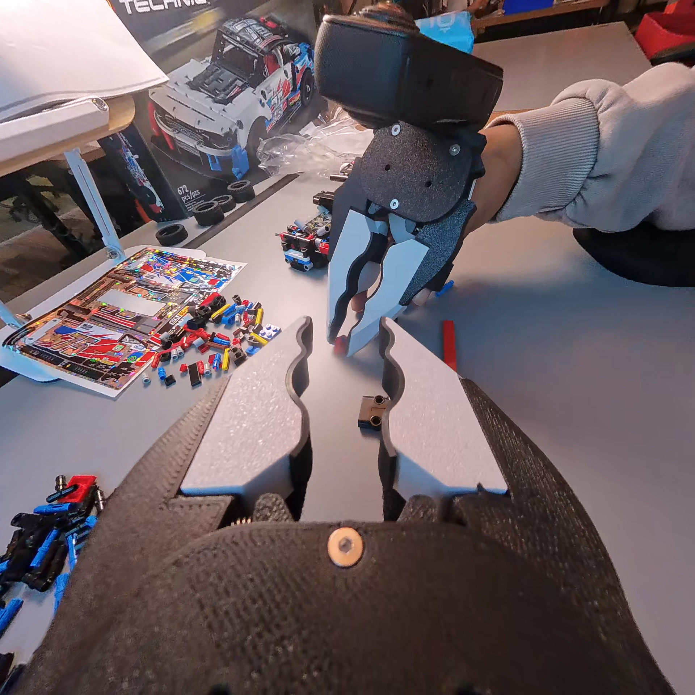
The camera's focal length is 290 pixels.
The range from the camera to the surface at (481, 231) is 0.34m.
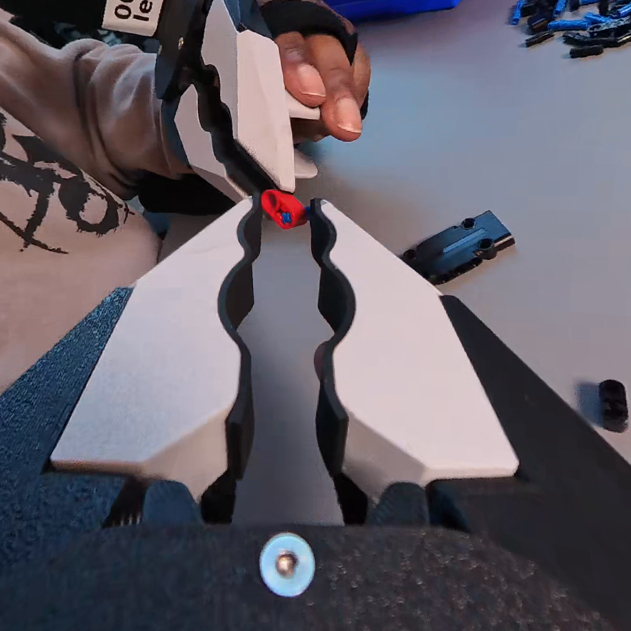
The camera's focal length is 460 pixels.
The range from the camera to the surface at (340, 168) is 0.31m.
